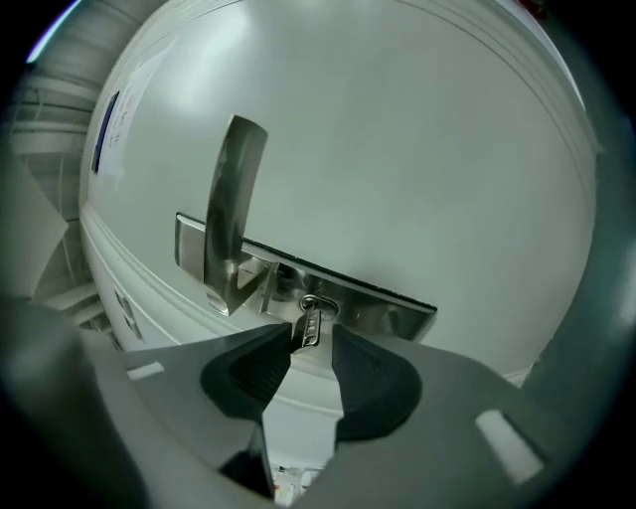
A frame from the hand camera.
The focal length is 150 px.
Does the lever handle at (232, 200) lie beyond 0.16 m of the camera? Format: JSON
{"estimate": false}
Which one is more distant from the lens: the lock plate at (384, 308) or the surface at (235, 232)? Format: JSON
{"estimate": "lock plate at (384, 308)"}
please estimate depth for the surface at (208, 178)
Give it in m. No need to be exact. Format: JSON
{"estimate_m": 0.13}
Calculate the distance from the lever handle at (232, 200) to the lock plate at (384, 308). Give it in m. No need to be exact. Format: JSON
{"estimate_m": 0.15}
Give me the range from the camera to the surface at (405, 196). Give it in m. No need to be exact. Format: JSON
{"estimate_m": 0.12}
